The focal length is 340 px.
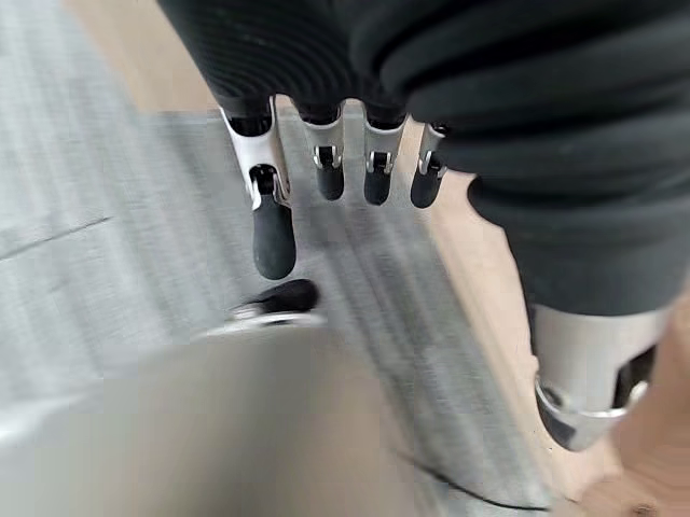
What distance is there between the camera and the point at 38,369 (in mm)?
527

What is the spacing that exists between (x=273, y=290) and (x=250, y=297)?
4.0 centimetres

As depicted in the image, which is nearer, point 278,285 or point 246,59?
point 246,59

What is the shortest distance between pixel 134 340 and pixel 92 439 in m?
0.487

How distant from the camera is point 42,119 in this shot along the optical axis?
0.569 metres

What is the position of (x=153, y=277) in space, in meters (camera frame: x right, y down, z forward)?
(-0.326, -0.002, 0.562)

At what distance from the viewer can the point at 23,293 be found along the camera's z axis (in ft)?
1.754

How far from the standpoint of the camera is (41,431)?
0.437 ft

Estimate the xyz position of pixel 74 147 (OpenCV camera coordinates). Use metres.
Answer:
(-0.462, -0.220, 0.570)

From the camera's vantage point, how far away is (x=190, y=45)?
0.215ft

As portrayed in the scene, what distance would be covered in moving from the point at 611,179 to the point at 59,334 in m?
0.701

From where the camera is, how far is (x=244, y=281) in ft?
1.904

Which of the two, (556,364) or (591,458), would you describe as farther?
(591,458)

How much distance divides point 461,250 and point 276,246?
51.7 centimetres

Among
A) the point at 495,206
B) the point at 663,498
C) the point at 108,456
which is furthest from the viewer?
the point at 663,498

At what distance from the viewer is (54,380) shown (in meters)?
0.529

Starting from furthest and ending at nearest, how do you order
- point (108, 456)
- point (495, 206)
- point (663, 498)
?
1. point (663, 498)
2. point (108, 456)
3. point (495, 206)

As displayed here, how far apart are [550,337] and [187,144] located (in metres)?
0.664

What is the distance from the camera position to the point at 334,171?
0.594 ft

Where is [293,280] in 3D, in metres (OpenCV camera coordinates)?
(-0.102, 0.004, 0.592)

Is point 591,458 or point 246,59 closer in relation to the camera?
point 246,59

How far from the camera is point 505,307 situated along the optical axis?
0.583 meters

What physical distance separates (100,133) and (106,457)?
2.105ft
